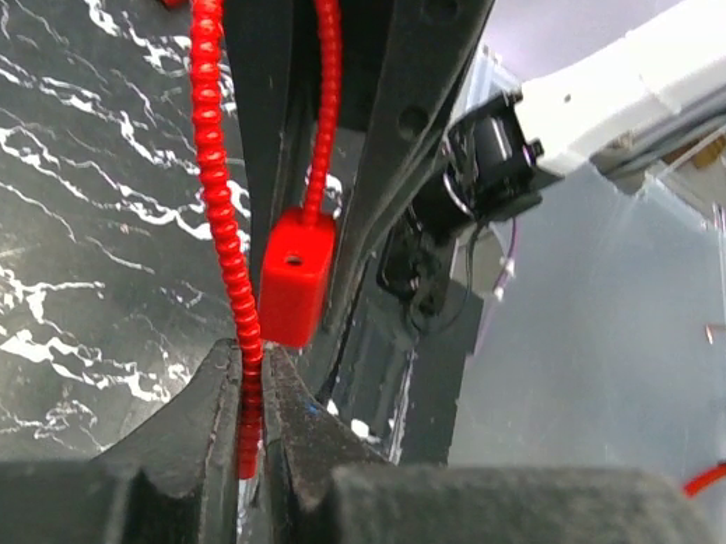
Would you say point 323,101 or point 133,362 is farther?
point 133,362

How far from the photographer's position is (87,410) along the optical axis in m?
0.364

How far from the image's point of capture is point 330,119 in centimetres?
17.0

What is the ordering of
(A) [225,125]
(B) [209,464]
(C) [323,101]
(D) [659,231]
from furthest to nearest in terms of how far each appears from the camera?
(D) [659,231] → (A) [225,125] → (C) [323,101] → (B) [209,464]

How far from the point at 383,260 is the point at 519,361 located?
6.67 inches

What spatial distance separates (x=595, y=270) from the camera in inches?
29.05

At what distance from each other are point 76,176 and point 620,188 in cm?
68.1

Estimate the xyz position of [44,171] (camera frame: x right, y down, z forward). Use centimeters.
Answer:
(-22.9, -7.3, 40.5)

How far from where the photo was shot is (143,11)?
1.675 feet

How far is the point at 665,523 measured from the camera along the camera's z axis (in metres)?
0.035

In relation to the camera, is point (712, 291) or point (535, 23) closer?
point (535, 23)

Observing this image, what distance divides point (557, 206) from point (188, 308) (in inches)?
18.88

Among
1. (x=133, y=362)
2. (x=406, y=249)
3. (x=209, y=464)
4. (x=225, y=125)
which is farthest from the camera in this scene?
(x=406, y=249)

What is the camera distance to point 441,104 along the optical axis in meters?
0.167

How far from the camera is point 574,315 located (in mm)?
684

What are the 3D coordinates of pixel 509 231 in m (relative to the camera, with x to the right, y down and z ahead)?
(0.151, -0.042, 0.673)

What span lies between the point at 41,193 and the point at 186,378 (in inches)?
6.58

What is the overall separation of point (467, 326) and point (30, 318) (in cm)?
38.3

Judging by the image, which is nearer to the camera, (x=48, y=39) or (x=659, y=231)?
(x=48, y=39)

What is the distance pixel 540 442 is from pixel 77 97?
50.2 cm

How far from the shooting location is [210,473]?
0.068 m

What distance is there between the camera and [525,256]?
2.218 ft

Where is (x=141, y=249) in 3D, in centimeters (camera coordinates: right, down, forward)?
(-16.3, -1.7, 42.7)
